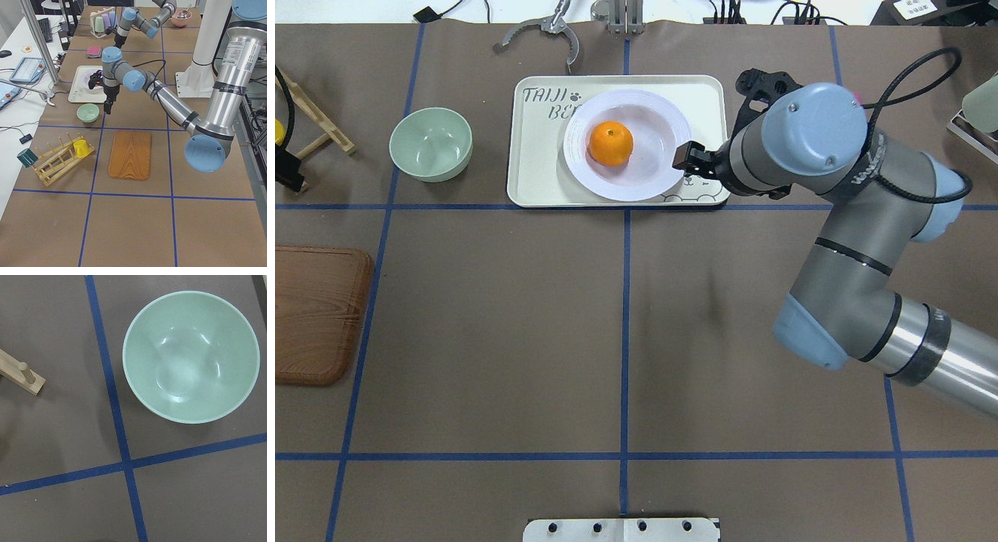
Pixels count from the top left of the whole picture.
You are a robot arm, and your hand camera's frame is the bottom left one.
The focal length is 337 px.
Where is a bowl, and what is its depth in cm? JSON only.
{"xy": [191, 356], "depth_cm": 37.2}
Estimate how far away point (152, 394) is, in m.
0.359
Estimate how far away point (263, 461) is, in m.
0.378
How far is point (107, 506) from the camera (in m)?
0.376
